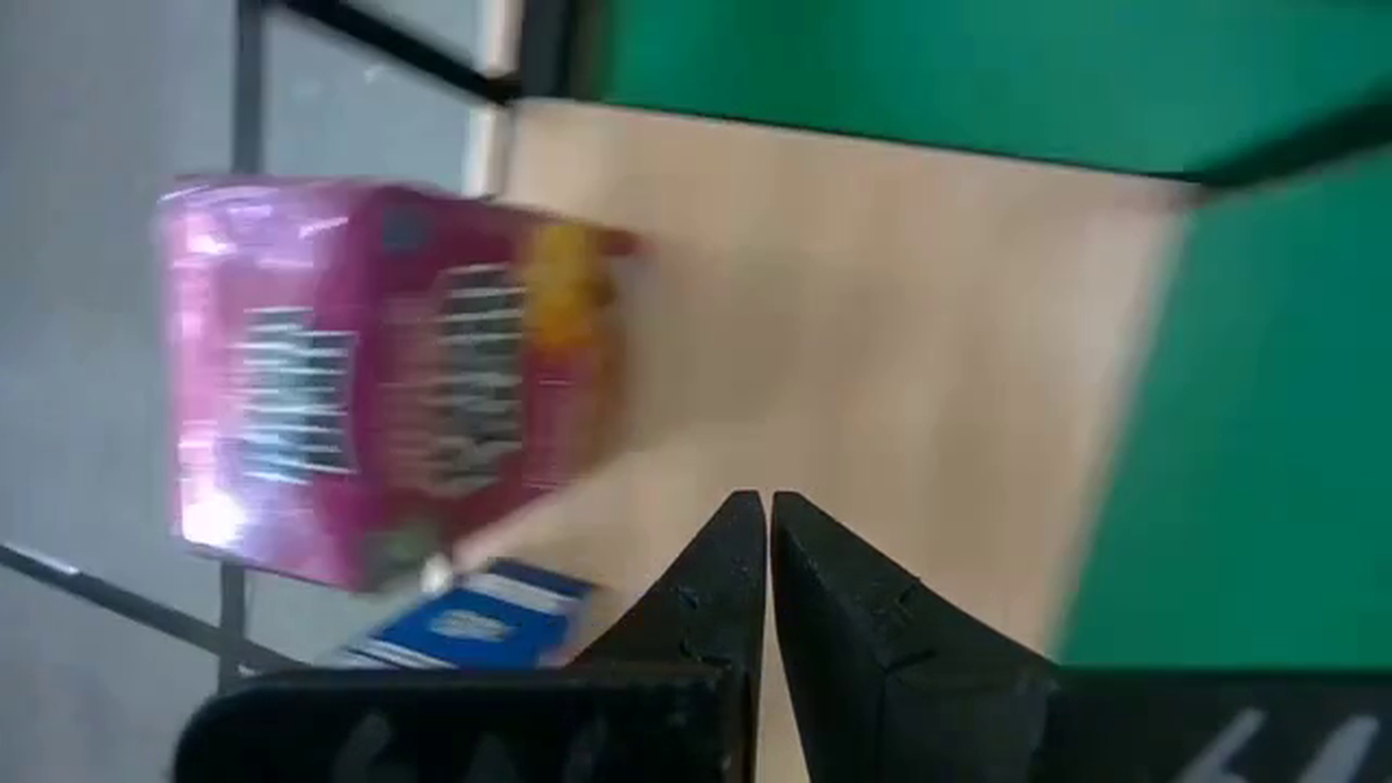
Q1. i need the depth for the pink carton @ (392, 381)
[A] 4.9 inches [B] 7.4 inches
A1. A

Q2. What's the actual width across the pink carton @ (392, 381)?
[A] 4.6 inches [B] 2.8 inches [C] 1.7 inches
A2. B

